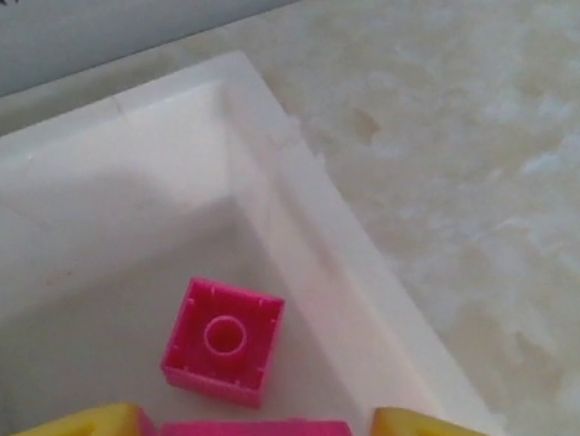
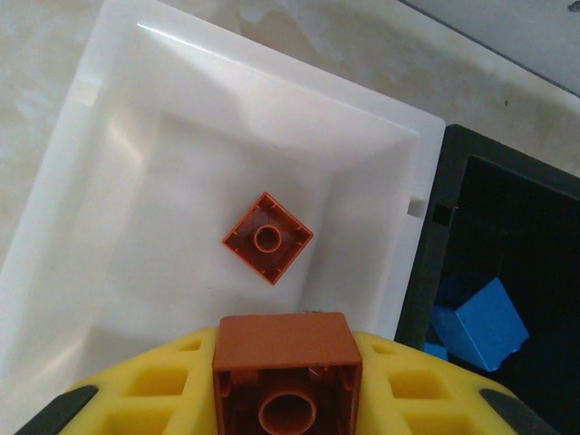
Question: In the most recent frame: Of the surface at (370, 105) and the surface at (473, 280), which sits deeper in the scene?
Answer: The surface at (473, 280) sits farther back.

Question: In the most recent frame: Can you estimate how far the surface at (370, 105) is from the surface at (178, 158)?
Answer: Roughly 0.101 meters.

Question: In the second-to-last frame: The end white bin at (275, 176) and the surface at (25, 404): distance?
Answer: Estimated: 0.117 meters.

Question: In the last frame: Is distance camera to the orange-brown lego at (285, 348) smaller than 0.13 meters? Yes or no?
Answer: Yes.

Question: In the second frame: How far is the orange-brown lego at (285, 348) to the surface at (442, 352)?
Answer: That's roughly 0.135 meters.

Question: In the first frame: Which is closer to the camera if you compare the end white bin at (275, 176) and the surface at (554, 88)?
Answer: That's the end white bin at (275, 176).

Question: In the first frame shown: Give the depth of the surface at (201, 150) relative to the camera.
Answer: I'd estimate 0.179 meters.

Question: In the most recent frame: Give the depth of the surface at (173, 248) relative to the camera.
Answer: Somewhere near 0.180 meters.

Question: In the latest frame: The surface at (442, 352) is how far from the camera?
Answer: 0.176 meters from the camera.

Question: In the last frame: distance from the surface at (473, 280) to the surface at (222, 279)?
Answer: They're about 0.138 meters apart.

